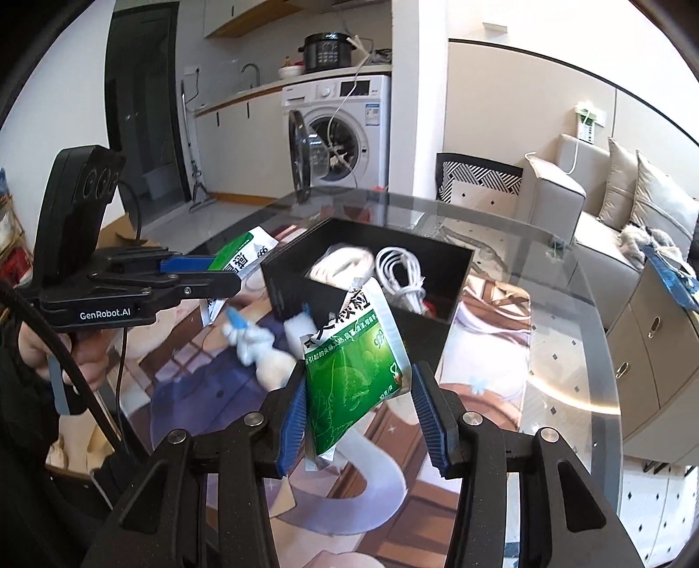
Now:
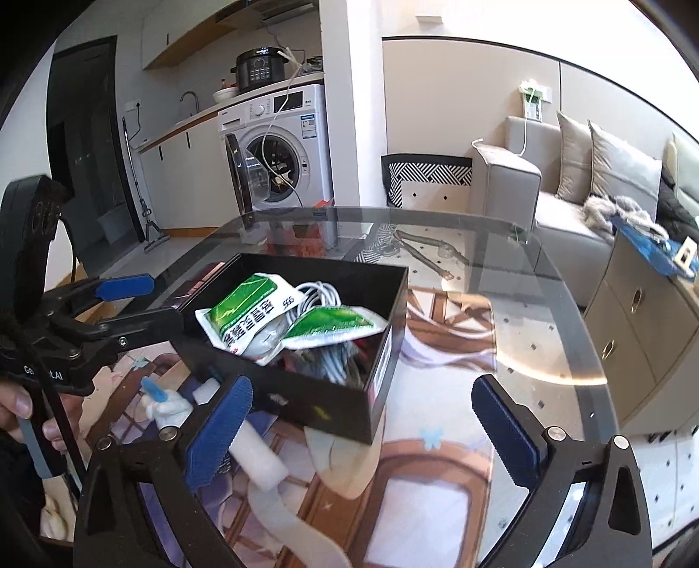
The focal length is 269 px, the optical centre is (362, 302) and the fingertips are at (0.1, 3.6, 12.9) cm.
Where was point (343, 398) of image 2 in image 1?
[424, 327]
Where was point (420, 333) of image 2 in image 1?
[472, 307]
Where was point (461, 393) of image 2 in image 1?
[502, 356]
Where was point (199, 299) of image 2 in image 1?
[298, 245]
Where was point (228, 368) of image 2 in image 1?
[318, 306]
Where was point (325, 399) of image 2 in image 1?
[405, 329]
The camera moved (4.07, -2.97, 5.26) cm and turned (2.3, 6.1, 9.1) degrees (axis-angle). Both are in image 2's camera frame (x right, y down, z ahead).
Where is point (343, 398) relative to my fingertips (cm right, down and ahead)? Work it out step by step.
Same point in image 1: (424, 327)
Lens distortion: small
Corrected for the turn = (424, 327) rotated by (-2.3, -6.1, -9.1) degrees = (399, 330)
Shift in y = 330 − 398 = -68 px
Pixels from centre = 330 − 302 = 28 px
Depth = (focal length × move down − pixels from centre × move ahead) ÷ shift = (269 × (-2.97) − 28 × 5.26) ÷ (-68) = (-798.93 − 147.28) ÷ (-68) = -946.21 ÷ (-68) = 13.9 cm
Right of the camera ≈ -1.0 cm
Down from the camera ≈ 5.2 cm
Offset = (right, down, depth) − fingertips = (-1.0, 5.2, 13.9) − (0.1, 3.6, 12.9) = (-1.1, 1.6, 1.0) cm
Between the fingers? maybe
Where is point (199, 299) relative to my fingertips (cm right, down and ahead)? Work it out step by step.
Same point in image 1: (298, 245)
Lens distortion: too large to triangulate
Depth ≈ 21.0 cm
Right of the camera ≈ -14.6 cm
Down from the camera ≈ -0.4 cm
Offset = (right, down, depth) − fingertips = (-14.6, -0.4, 21.0) − (0.1, 3.6, 12.9) = (-14.7, -4.0, 8.1) cm
Between the fingers? no
